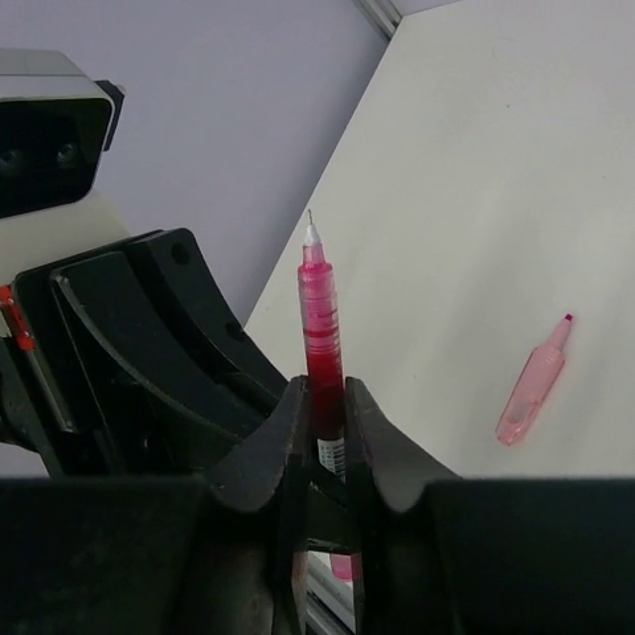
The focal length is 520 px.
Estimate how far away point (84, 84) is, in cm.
14.9
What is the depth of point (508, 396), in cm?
43.5
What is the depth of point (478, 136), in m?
0.575
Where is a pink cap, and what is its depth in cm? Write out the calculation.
Pixel: (531, 394)
Endpoints: (505, 443), (570, 314)
Size in the image = sqrt((570 - 505)**2 + (443 - 314)**2) = 144 px
Actual size ~ 11.8 cm
Distance = focal length * actual size / size in the image = 520 * 11.8 / 144 = 42.6 cm
